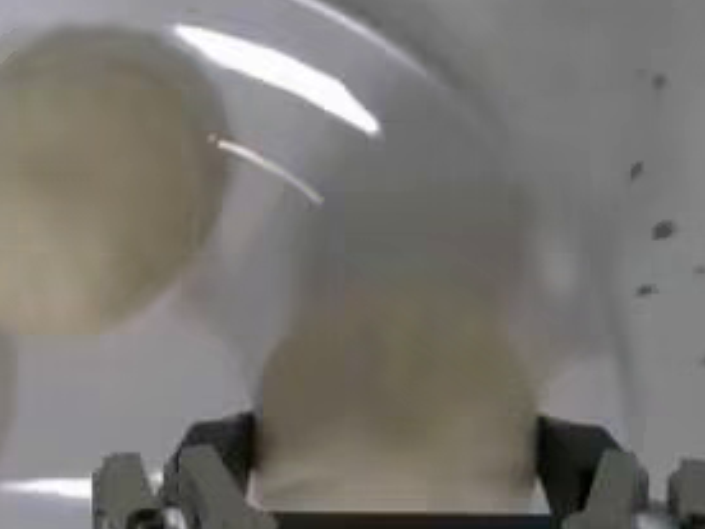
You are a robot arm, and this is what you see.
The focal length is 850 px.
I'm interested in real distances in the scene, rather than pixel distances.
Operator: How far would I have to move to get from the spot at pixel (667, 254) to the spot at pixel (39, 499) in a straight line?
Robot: Around 215 mm.
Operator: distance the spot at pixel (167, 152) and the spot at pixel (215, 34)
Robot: Close to 38 mm.
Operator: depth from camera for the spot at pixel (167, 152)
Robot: About 245 mm.
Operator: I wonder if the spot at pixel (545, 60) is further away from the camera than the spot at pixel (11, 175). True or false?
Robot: true
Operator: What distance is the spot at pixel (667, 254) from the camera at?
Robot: The spot at pixel (667, 254) sits about 282 mm away.
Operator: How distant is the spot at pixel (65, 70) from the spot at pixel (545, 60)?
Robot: They're about 151 mm apart.
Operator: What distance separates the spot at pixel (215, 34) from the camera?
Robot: Roughly 249 mm from the viewpoint.
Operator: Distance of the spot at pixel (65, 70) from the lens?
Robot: Roughly 243 mm.
